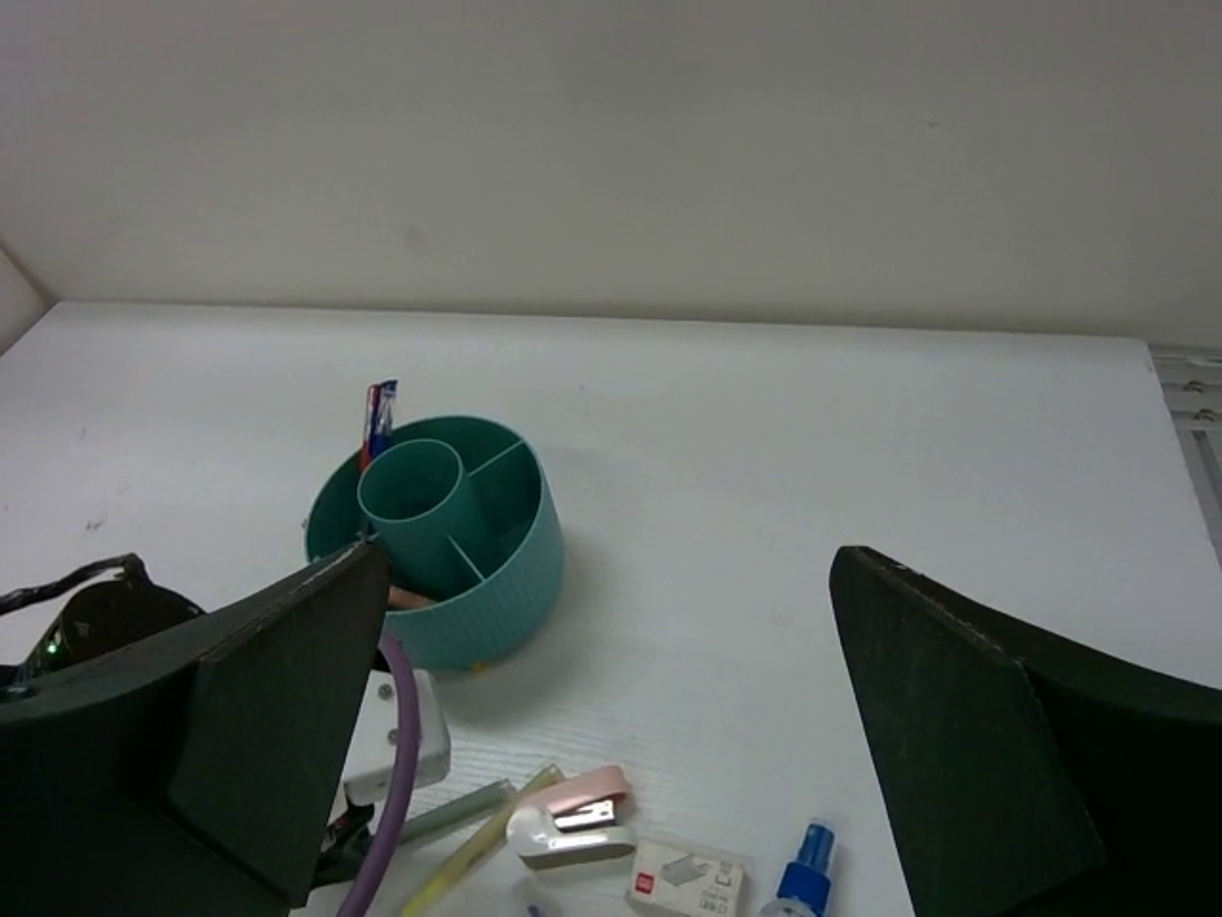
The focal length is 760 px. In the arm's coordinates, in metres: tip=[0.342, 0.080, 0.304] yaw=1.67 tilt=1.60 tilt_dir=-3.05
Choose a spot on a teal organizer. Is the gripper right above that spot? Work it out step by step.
Teal organizer: at (455, 501)
Where the gripper would land: (699, 908)
Gap right in the picture ≈ -0.116 m
Gap up in the picture ≈ 0.181 m
Picture right, in the arm's axes = (cos(yaw), sin(yaw)) = (cos(1.67), sin(1.67)) = (-0.099, 0.995)
Picture up, in the arm's axes = (-sin(yaw), cos(yaw)) = (-0.995, -0.099)
Move = gap right * picture right + gap up * picture up = -0.116 * (-0.099, 0.995) + 0.181 * (-0.995, -0.099) = (-0.169, -0.133) m
Goal = tip + move = (0.342, 0.080) + (-0.169, -0.133) = (0.173, -0.053) m
Distance to move = sqrt((-0.169)^2 + (-0.133)^2) = 0.215 m
Lined up (within 0.02 m)? 0.215 >= 0.02, so no
